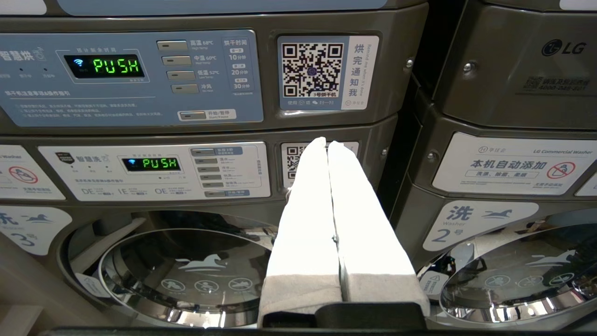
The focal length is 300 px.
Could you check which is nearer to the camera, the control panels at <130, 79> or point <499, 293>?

the control panels at <130, 79>

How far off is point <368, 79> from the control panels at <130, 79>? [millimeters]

243 mm

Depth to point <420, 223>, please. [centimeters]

52.7 cm

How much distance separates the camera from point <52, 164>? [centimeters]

39.4 cm

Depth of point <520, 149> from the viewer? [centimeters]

39.4 cm

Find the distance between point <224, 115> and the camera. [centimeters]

34.3 cm

